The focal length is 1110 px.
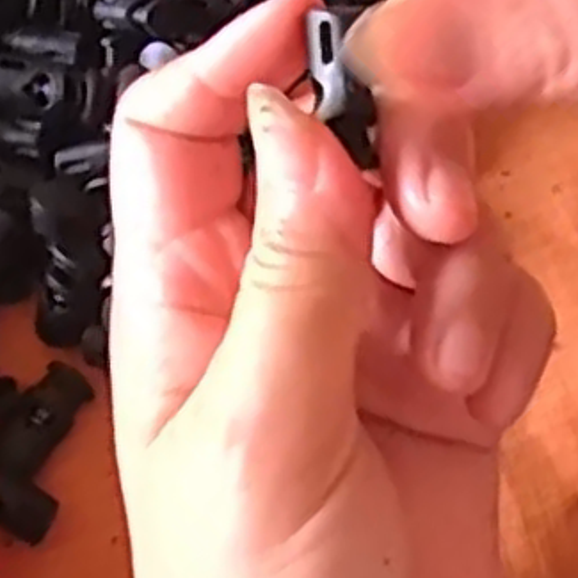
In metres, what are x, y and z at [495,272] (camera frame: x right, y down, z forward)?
(0.034, -0.003, 0.185)

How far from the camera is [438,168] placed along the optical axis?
174 millimetres

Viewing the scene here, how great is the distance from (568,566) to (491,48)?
16.0 cm

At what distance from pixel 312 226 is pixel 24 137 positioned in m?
0.119

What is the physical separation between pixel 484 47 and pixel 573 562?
161 millimetres

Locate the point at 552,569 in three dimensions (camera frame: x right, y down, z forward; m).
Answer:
(0.062, 0.066, 0.273)

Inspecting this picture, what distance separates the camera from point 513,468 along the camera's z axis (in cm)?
27.0

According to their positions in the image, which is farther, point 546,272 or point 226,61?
point 546,272

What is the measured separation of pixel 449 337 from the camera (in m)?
0.178

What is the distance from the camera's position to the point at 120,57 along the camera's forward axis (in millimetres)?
274

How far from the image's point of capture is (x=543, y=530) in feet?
0.889

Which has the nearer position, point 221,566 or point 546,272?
point 221,566

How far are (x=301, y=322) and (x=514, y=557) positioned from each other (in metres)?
0.125

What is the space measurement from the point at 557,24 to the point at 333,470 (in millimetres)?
73

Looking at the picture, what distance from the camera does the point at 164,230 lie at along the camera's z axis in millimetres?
193

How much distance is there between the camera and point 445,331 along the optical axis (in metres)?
0.178

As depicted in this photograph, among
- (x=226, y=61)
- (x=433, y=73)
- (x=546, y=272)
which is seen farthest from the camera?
(x=546, y=272)

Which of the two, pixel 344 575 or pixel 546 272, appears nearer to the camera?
pixel 344 575

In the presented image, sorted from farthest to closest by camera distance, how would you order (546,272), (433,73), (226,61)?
(546,272) → (226,61) → (433,73)

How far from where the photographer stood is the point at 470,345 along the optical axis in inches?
7.05

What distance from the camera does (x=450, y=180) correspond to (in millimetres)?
174

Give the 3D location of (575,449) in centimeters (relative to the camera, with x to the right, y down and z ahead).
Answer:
(6.8, 3.8, 27.2)
